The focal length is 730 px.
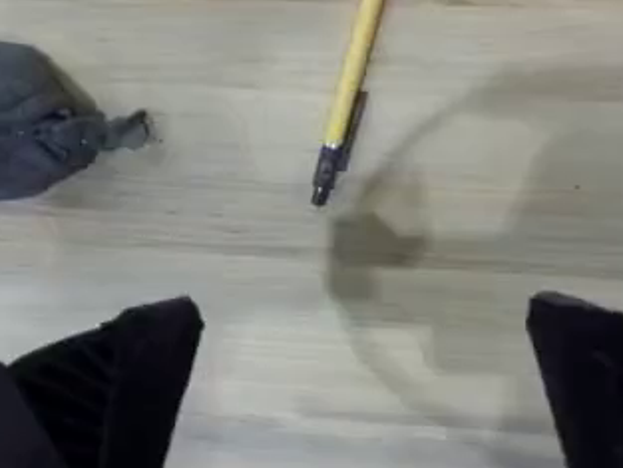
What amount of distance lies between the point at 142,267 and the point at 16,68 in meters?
0.120

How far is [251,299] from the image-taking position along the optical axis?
407 millimetres

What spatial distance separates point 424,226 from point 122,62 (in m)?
0.186

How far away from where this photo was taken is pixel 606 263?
370 millimetres

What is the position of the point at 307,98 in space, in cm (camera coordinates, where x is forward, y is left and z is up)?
(39.0, 0.2, 7.1)

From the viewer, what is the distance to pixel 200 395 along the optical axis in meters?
0.418

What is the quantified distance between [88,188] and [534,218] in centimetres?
24.4

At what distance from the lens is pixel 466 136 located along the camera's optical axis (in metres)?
0.377

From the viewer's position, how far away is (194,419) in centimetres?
42.0

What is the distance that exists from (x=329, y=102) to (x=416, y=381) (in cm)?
15.8

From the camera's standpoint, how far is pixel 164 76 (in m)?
0.402

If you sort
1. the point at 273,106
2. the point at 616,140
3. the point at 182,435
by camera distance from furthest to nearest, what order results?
the point at 182,435, the point at 273,106, the point at 616,140

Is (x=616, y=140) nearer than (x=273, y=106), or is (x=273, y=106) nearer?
(x=616, y=140)

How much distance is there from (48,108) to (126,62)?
51 millimetres

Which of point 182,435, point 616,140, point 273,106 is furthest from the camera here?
point 182,435

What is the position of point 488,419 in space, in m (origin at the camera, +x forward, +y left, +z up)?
(0.390, -0.097, -0.101)

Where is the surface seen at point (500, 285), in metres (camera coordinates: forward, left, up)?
(0.381, -0.101, -0.028)

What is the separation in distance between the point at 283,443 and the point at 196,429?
5.2 centimetres

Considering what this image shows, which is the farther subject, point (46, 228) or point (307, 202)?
point (46, 228)

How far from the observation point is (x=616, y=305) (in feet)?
1.218

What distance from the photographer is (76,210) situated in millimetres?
419

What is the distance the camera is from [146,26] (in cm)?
40.1
